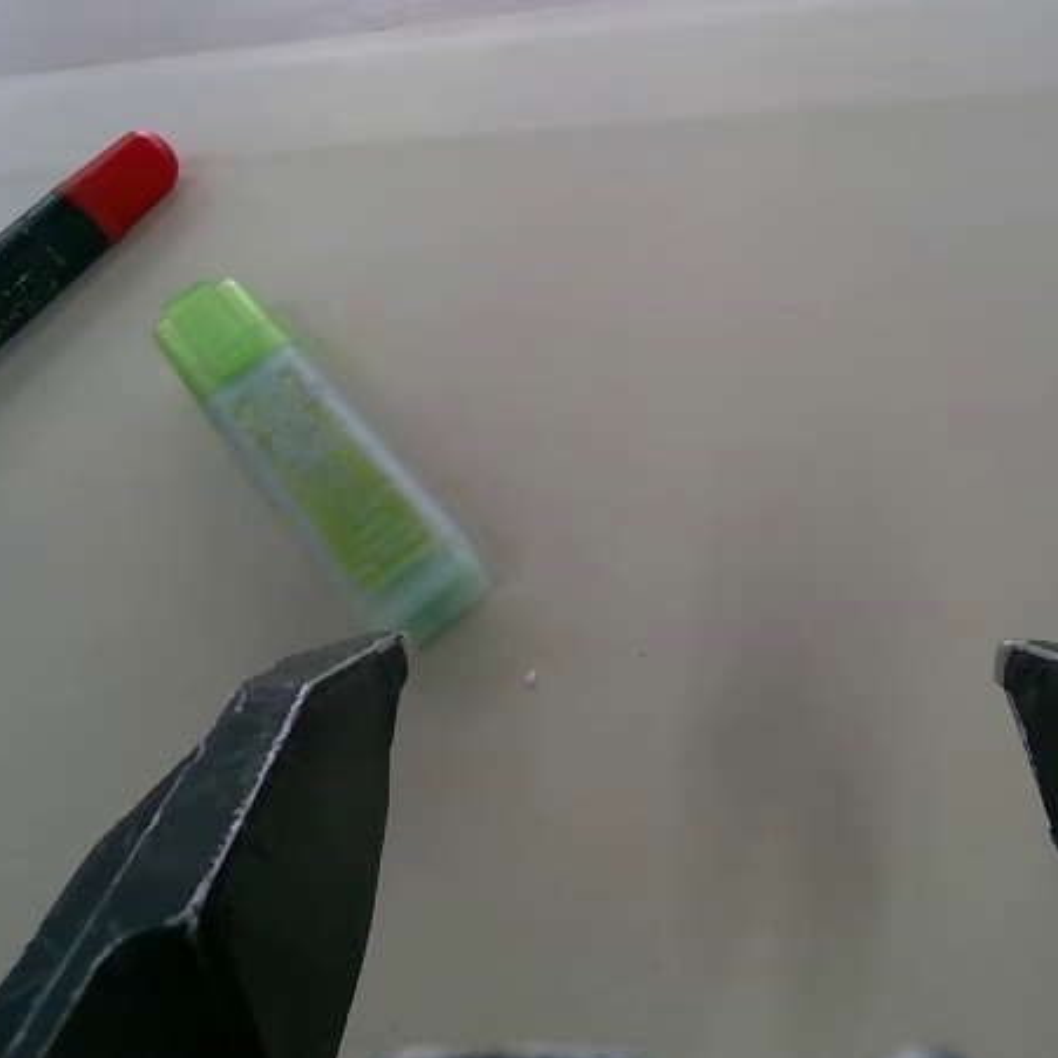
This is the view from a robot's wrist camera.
- how far away is the marker from the highlighter
(Unit: mm) A rough figure will do. Use a full sentence.
- Measured point to point, the highlighter and the marker are 135 mm apart.
- the highlighter how wide
(Unit: mm) A rough figure will do. Use a full sentence.
- The breadth of the highlighter is about 23 mm.
